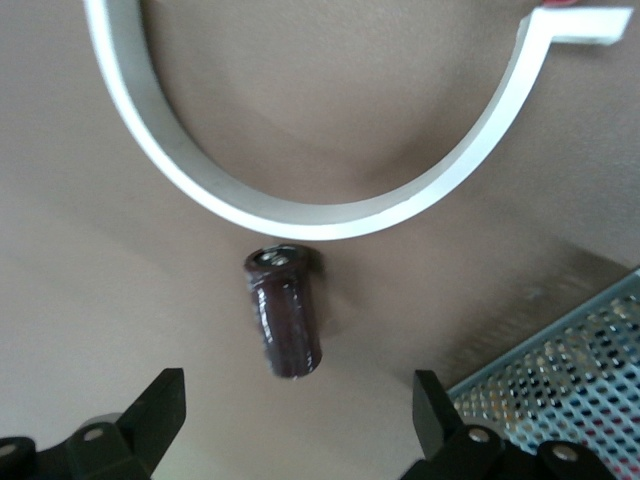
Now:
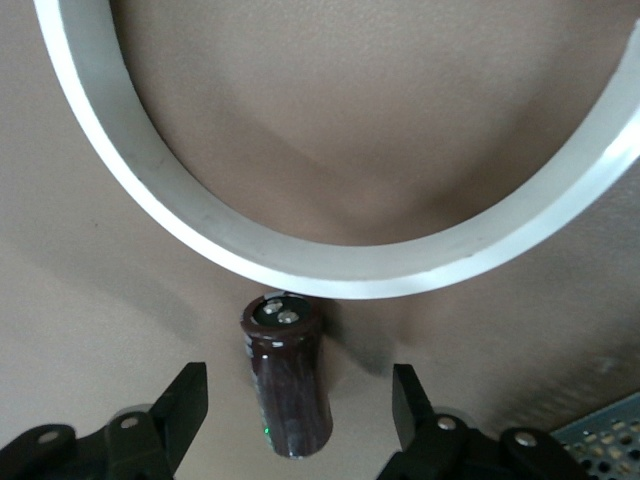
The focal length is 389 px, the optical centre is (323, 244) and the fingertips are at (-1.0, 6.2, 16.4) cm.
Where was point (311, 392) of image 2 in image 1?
[301, 322]
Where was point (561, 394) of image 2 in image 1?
[504, 323]
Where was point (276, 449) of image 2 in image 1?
[274, 370]
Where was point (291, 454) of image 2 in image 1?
[287, 374]
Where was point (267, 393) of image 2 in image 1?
[265, 323]
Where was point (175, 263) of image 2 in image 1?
[194, 224]
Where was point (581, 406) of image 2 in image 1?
[520, 332]
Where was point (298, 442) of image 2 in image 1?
[292, 364]
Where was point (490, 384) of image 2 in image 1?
[447, 317]
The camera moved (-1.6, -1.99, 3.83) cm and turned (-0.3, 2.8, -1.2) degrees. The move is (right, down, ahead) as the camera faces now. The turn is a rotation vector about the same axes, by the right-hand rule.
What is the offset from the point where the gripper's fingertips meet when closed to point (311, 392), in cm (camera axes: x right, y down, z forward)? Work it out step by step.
Match in image 1: (301, 322)
Lens distortion: small
With the camera's turn undone = (301, 322) rotated by (0.3, -2.8, 1.2) degrees = (280, 320)
Shift in y = 320 - 392 = -72 px
Pixels from centre = 320 - 244 = 76 px
Depth = (focal length × move down - pixels from centre × move ahead) / shift = (389 × (-1.99) - 76 × 3.83) / (-72) = (-774.11 - 291.08) / (-72) = -1065.19 / (-72) = 14.8 cm
Right of the camera = (x - centre x) × depth / focal length = (311 - 323) × 14.8 / 389 = -0.5 cm
Down from the camera = (y - centre y) × depth / focal length = (392 - 244) × 14.8 / 389 = 5.6 cm
Offset = (right, down, depth) - fingertips = (-0.5, 5.6, 14.8) - (-1.0, 6.2, 16.4) = (0.5, -0.6, -1.6) cm
If I closed now, would that point be between the fingertips? yes
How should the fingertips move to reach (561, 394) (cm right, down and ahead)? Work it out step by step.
Match in image 1: (504, 323)
Lens distortion: small
With the camera's turn undone = (504, 323) rotated by (0.3, -2.8, 1.2) degrees = (480, 323)
Shift in x = 480 - 561 = -81 px
Pixels from centre = 480 - 323 = 157 px
Depth = (focal length × move right - pixels from centre × move ahead) / shift = (389 × (-1.6) - 157 × 3.83) / (-81) = (-622.4 - 601.31) / (-81) = -1223.71 / (-81) = 15.1 cm
Right of the camera ≈ 9.4 cm
Down from the camera ≈ 5.9 cm
Offset = (right, down, depth) - fingertips = (9.4, 5.9, 15.1) - (-1.0, 6.2, 16.4) = (10.4, -0.3, -1.3) cm
If I closed now, would that point be between the fingertips? no
